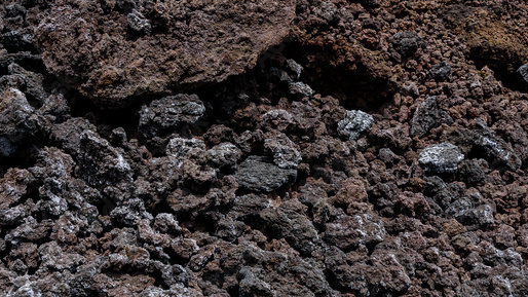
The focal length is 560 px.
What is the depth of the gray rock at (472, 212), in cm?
391.6
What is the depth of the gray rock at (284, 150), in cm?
389.5
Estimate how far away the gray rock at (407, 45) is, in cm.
463.3
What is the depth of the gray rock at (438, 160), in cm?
411.3
